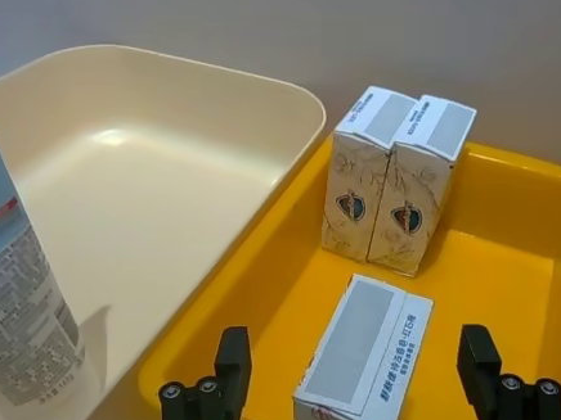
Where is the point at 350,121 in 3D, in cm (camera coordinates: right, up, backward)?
(4.1, 5.1, -29.4)

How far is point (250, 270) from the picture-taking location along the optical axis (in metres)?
0.262

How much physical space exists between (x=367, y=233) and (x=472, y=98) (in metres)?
0.112

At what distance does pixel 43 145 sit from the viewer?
0.440 meters

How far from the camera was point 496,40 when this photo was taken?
0.975 ft

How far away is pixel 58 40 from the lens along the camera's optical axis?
47.8 cm

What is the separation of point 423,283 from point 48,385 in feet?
0.741

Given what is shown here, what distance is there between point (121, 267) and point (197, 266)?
5.2cm

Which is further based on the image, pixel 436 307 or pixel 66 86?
pixel 66 86

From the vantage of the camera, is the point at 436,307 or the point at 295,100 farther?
the point at 295,100

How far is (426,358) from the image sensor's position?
11.37 inches

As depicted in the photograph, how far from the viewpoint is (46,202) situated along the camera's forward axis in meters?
0.412

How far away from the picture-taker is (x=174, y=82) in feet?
1.415

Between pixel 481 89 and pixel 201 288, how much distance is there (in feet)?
0.710

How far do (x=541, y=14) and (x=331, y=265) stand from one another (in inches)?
7.73

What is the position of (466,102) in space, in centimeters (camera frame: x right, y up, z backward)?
(12.3, 7.1, -32.9)

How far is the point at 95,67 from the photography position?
448 mm

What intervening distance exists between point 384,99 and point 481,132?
7.8 centimetres

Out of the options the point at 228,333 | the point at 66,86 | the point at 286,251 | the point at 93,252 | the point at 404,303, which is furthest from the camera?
the point at 66,86

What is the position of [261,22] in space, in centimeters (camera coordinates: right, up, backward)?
(-1.2, 13.3, -36.8)

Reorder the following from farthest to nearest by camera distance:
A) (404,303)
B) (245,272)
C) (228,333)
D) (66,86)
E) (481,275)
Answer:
(66,86) → (481,275) → (245,272) → (404,303) → (228,333)

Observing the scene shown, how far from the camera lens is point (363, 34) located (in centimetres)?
33.6
